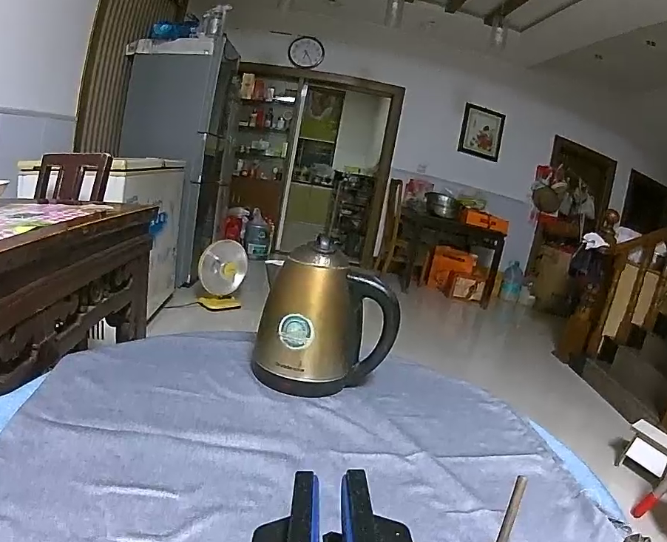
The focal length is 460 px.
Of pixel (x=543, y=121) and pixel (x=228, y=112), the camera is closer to pixel (x=228, y=112).
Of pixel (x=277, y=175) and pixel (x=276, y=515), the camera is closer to pixel (x=276, y=515).
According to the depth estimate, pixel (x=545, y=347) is 10.9 ft from the camera.
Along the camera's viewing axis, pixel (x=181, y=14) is 11.5 ft out.
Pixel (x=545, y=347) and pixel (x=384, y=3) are 11.1 ft apart.
